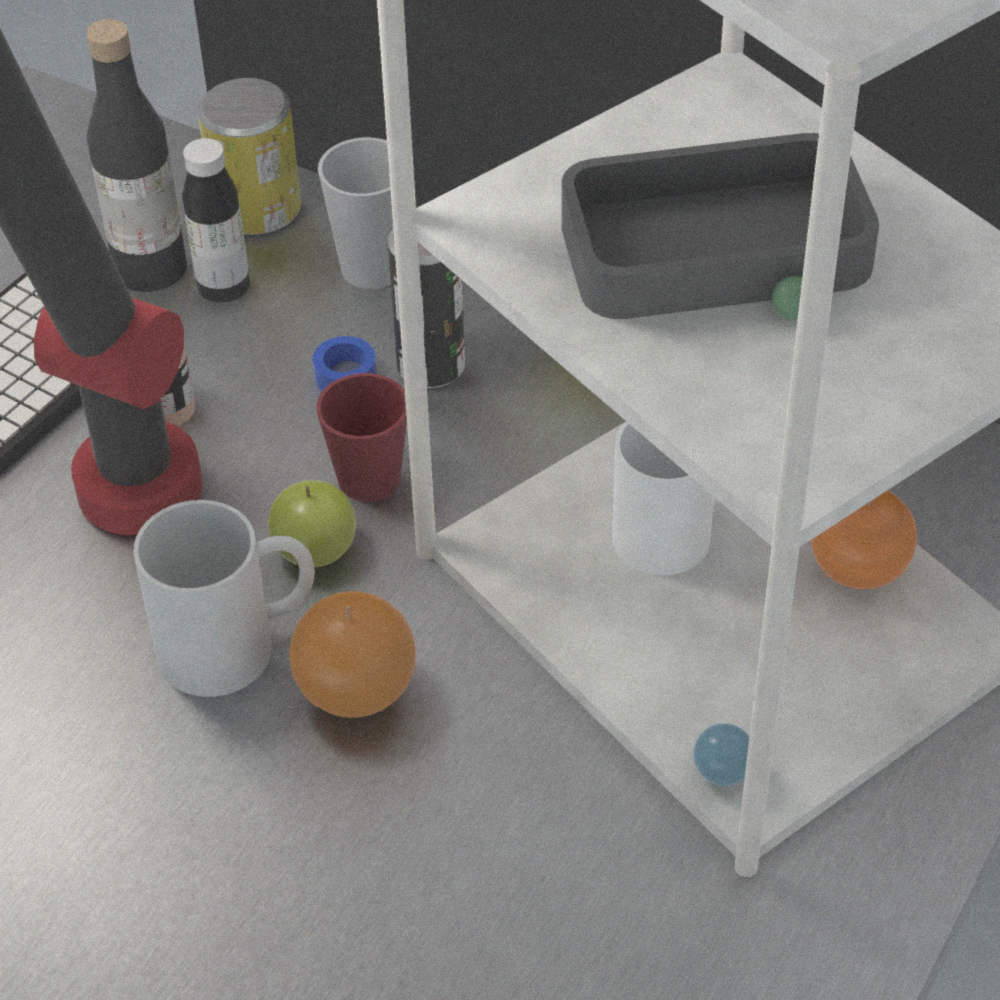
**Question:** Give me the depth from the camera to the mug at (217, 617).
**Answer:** Depth: 4.6 feet.

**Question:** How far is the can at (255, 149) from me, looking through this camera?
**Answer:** It's roughly 5.6 feet from the lens.

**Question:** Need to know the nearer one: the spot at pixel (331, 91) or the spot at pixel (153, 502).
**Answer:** The spot at pixel (153, 502) is closer to the camera.

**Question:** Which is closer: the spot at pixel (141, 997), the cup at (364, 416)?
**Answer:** That's the spot at pixel (141, 997).

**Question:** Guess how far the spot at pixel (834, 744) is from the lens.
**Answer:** 4.6 feet.

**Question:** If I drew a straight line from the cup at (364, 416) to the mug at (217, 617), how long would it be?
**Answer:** 0.8 feet or so.

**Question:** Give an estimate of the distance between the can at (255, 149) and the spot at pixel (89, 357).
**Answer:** Just about 1.1 feet.

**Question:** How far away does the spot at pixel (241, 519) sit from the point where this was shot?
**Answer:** Roughly 4.7 feet.

